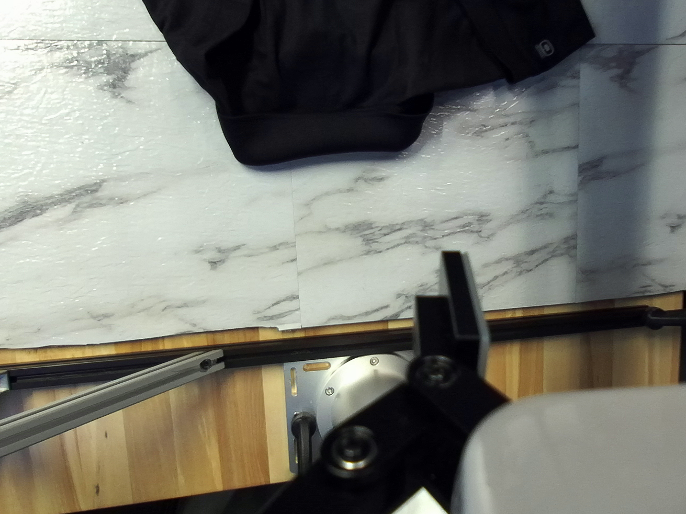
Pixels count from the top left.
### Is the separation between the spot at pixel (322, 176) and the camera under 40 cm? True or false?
false

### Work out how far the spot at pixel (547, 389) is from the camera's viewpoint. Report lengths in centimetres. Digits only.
61.4

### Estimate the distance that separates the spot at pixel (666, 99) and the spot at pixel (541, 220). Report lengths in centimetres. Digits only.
19.3

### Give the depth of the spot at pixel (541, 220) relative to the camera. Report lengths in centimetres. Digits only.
57.9

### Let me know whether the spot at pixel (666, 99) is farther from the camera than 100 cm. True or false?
false

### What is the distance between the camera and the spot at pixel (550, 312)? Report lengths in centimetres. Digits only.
59.7

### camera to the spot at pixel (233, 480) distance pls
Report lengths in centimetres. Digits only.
58.5

